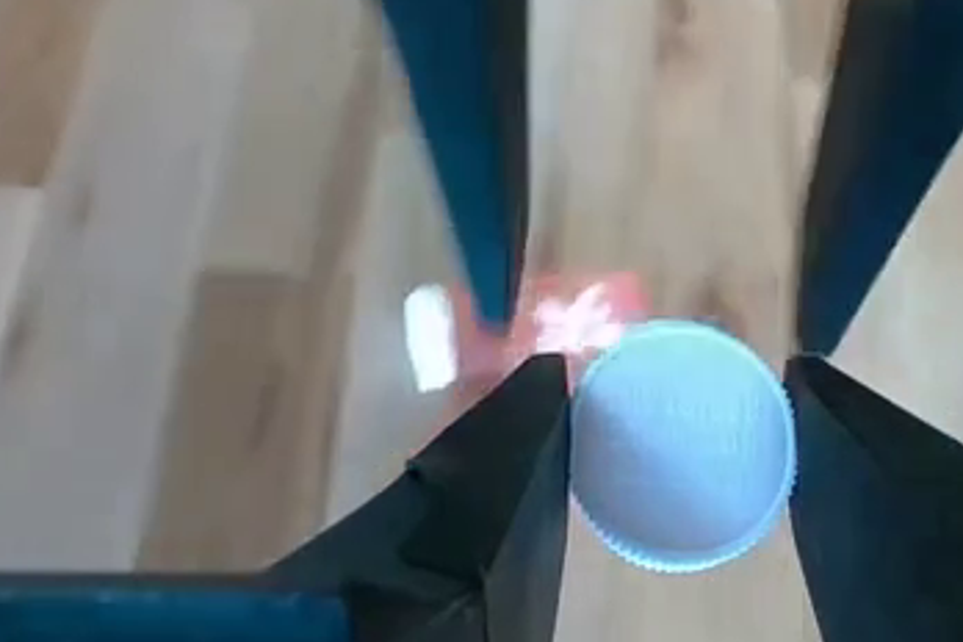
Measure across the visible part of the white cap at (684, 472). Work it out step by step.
Real span ≈ 2.7 cm
Edges: (684, 322), (684, 571)
Apparent span = 571 - 322 = 249 px
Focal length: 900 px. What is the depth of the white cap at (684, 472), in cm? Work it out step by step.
Depth = focal length × real span / apparent span = 900 × 2.7 / 249 = 9.8 cm
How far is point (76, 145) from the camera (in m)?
0.26
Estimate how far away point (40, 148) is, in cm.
25.3
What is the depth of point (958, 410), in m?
0.28
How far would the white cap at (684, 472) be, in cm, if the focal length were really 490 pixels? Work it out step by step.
Depth = focal length × real span / apparent span = 490 × 2.7 / 249 = 5.3 cm
